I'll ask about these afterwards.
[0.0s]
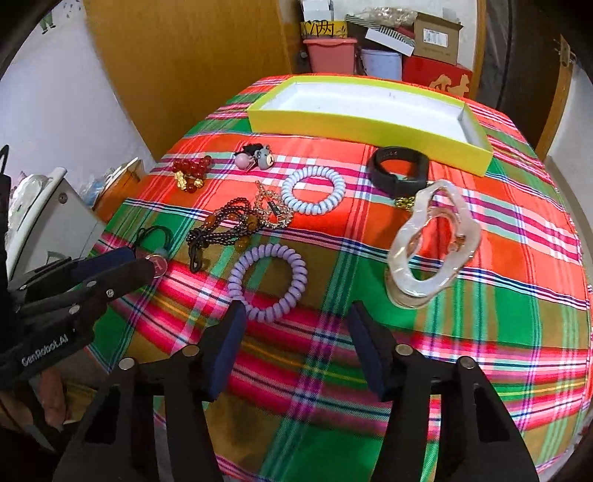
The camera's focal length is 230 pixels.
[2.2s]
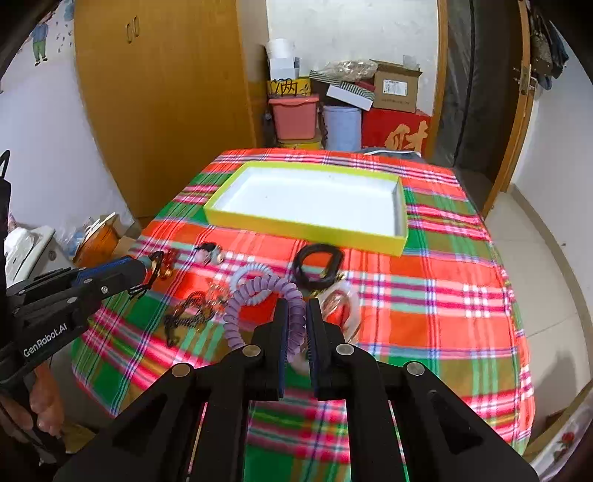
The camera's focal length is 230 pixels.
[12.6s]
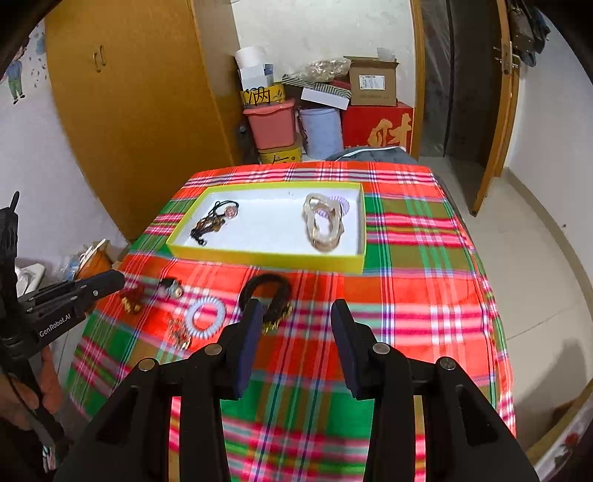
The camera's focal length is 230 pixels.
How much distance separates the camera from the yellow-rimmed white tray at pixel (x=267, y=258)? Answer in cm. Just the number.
27.3
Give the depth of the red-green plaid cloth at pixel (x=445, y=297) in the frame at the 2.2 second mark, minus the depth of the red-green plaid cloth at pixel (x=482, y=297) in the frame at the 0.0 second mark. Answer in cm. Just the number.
10.5
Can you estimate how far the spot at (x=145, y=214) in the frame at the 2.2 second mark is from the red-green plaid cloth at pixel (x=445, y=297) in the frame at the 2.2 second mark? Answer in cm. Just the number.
132.2
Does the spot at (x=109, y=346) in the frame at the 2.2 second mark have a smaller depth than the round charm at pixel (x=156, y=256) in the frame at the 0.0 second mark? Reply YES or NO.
NO
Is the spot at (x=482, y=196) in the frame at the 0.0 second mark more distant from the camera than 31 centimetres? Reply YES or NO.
NO
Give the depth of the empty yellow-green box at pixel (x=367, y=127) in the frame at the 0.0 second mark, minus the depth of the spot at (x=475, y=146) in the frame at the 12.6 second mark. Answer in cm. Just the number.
-113.1
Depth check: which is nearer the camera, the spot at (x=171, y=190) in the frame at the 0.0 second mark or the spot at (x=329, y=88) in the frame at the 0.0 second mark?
spot at (x=171, y=190) in the frame at the 0.0 second mark
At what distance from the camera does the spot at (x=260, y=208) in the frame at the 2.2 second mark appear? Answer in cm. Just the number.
34.7
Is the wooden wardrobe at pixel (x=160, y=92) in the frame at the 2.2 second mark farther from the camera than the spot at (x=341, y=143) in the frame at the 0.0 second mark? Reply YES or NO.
YES
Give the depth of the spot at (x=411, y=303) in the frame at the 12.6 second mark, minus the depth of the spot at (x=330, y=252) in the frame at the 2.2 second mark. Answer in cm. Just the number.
-5.2
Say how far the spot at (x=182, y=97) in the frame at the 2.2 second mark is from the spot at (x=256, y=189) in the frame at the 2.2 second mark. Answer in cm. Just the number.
60.3
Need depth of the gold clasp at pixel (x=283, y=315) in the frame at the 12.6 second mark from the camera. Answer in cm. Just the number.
23.9
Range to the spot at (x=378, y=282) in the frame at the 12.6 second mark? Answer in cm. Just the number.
25.1
